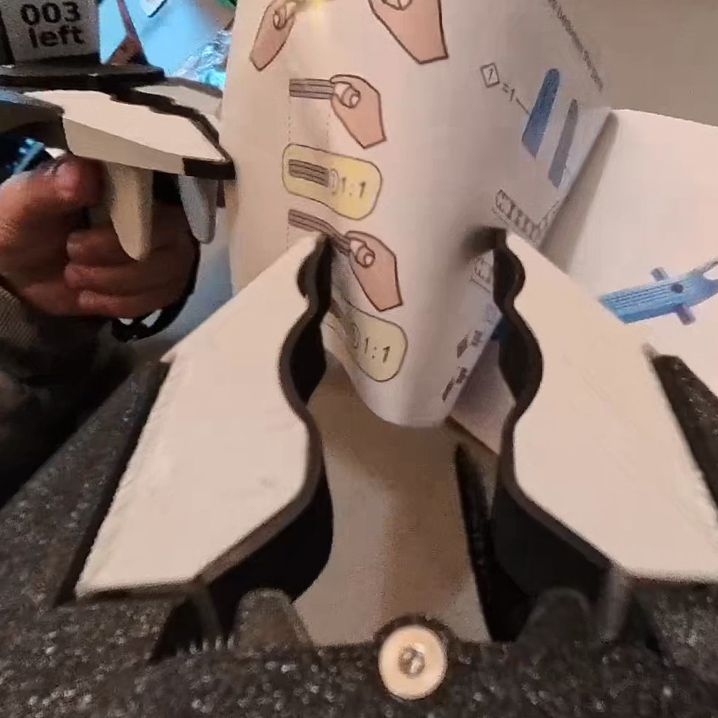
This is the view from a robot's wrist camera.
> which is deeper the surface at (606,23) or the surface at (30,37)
The surface at (30,37)
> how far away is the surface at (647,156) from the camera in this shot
18.6 cm
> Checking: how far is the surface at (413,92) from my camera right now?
13.1 cm
